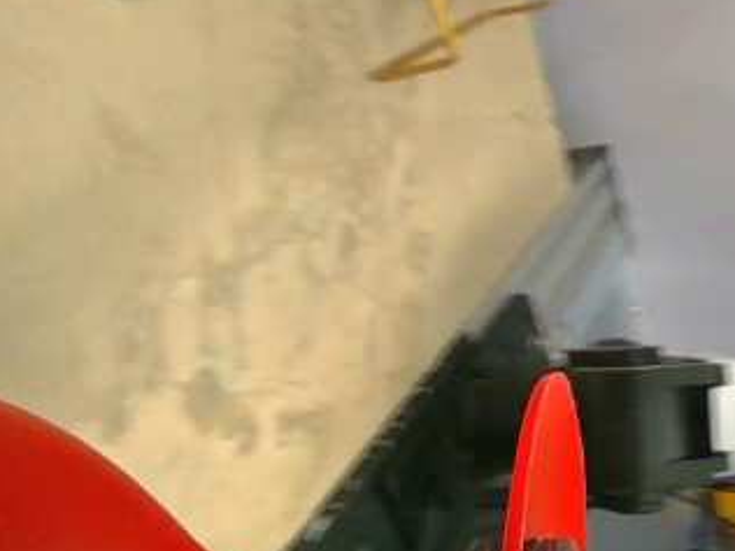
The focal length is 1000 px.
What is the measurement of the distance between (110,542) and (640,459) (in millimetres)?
375

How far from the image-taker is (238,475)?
44.8cm

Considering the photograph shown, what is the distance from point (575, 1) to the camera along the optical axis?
2.455 feet

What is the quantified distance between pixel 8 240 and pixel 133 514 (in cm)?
22.3

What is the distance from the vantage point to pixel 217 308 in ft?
1.47

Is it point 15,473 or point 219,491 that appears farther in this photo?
point 219,491

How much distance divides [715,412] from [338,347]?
0.647ft

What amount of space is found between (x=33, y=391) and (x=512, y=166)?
15.35 inches

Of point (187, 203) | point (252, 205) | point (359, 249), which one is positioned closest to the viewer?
point (187, 203)

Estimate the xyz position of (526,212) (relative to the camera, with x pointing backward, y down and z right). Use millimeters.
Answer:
(-693, -43, 110)

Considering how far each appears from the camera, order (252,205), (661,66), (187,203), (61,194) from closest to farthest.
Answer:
(61,194) < (187,203) < (252,205) < (661,66)

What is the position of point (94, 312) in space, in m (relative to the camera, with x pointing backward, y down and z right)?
(-0.395, 0.015, -0.097)

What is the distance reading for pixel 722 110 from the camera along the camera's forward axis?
2.398 ft

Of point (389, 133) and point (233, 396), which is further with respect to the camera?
point (389, 133)

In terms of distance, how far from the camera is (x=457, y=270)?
2.007ft

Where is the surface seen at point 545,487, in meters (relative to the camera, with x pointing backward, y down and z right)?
(-0.147, 0.032, 0.027)

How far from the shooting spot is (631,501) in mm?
500

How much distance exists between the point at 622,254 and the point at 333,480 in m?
0.40

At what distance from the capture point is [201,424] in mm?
434

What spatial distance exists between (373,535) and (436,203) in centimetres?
19.8

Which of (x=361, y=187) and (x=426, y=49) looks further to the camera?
(x=426, y=49)

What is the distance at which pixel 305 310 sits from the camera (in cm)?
49.4

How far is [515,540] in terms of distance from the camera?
129 millimetres
